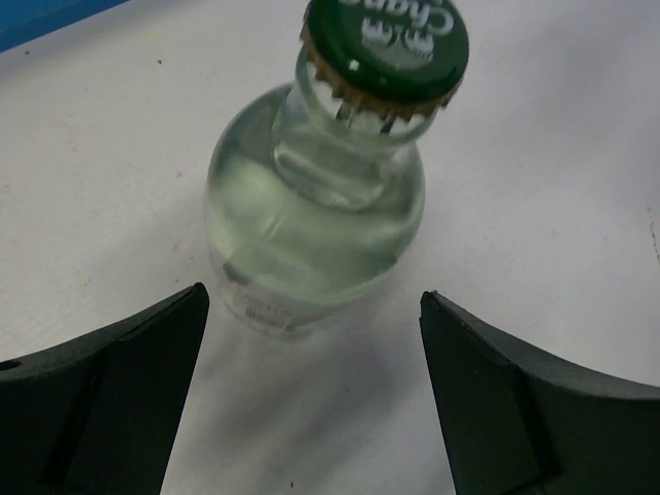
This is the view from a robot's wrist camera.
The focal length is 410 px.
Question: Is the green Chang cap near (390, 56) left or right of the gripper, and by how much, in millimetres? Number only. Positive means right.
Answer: 15

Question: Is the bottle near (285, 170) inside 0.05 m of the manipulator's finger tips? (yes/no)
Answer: no

